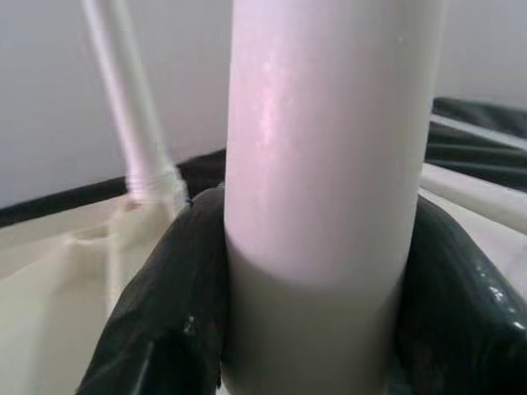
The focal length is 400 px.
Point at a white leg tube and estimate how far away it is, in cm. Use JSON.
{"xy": [338, 14], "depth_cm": 5.7}
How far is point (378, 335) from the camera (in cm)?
6.7
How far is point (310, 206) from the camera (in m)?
0.060
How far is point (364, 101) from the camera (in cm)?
5.9
